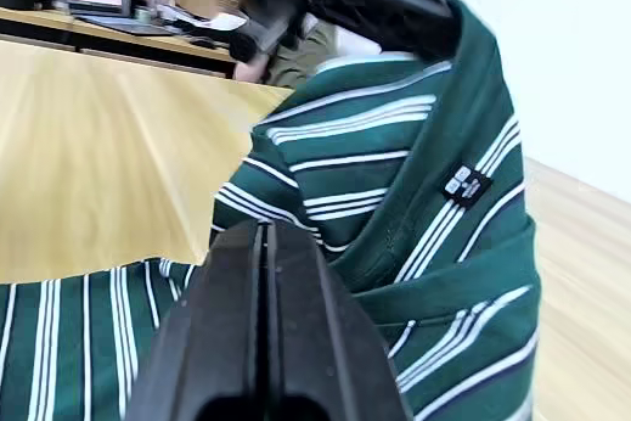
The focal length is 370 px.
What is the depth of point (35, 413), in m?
0.158
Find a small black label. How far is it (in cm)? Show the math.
Location: (466, 183)
Edges: (453, 201), (478, 171)
Apparent size = √((478 - 453)² + (201 - 171)²) = 39 px
Physical size ≈ 1.5 cm
Distance = focal length × physical size / apparent size = 370 × 1.5 / 39 = 14.2 cm
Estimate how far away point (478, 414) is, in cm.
12.2
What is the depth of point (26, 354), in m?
0.181
